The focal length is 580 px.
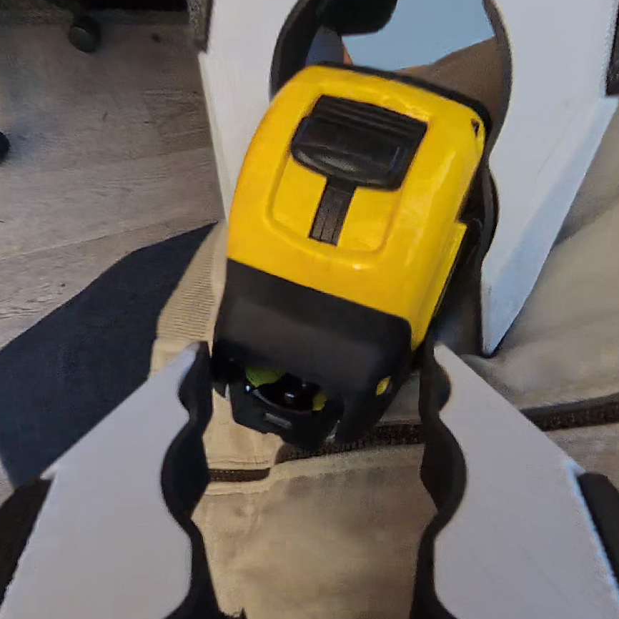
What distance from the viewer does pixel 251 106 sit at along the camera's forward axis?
0.152 meters

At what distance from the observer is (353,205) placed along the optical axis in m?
0.126

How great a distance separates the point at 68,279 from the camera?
1.225 meters

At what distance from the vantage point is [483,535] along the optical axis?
0.250 feet

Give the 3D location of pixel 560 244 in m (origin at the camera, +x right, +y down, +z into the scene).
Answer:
(0.068, -0.016, 0.159)

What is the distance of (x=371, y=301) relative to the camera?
5.02 inches

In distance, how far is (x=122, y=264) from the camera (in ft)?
1.350

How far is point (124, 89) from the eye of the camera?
1.473 m

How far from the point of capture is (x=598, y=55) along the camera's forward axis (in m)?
0.122

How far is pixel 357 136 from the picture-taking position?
126 mm
